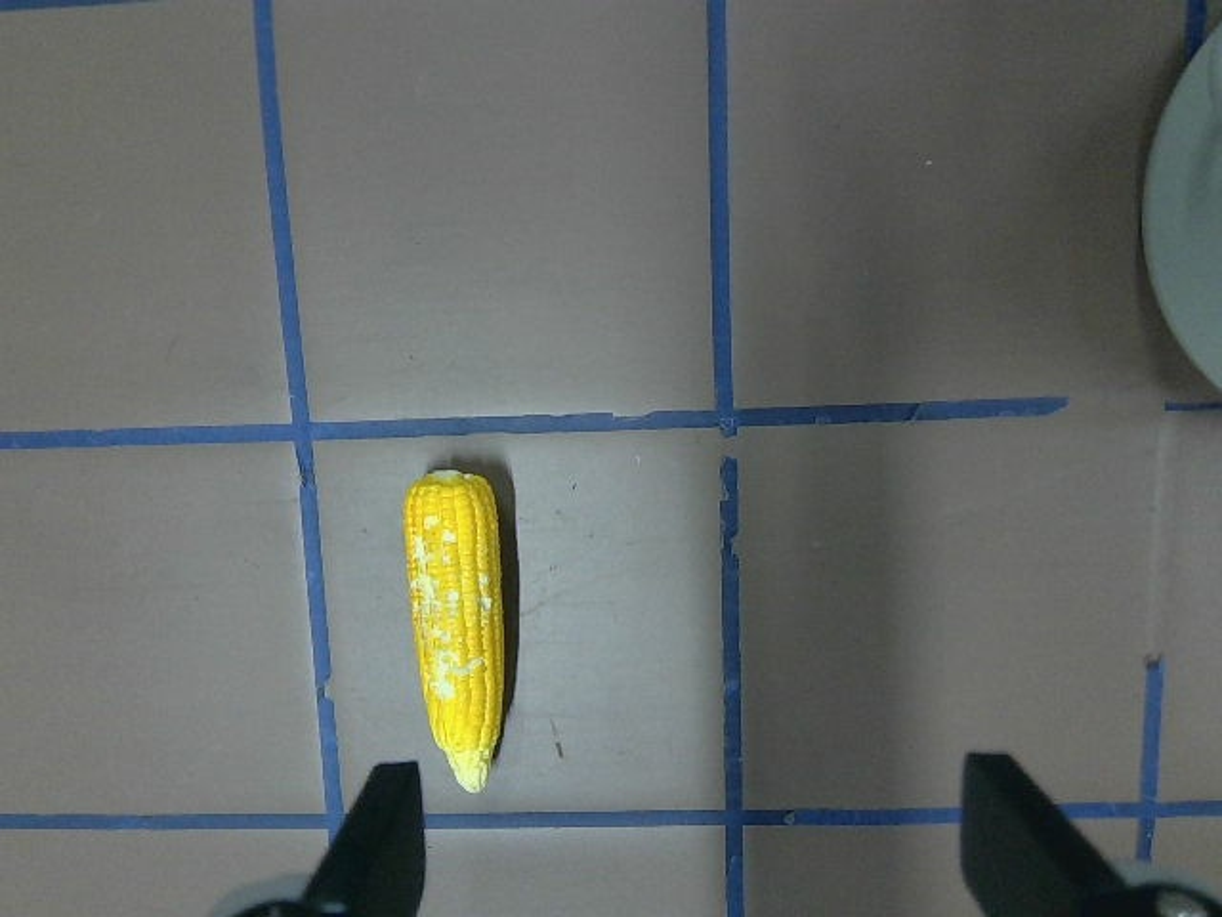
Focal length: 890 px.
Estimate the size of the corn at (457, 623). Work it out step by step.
Physical size: about 18.4 cm
Edges: (446, 470), (471, 792)
Size in the image = sqrt((471 - 446)^2 + (792 - 470)^2) = 323 px
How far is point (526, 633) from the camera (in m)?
0.51
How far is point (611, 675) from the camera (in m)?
0.51
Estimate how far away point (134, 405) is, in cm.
49.6
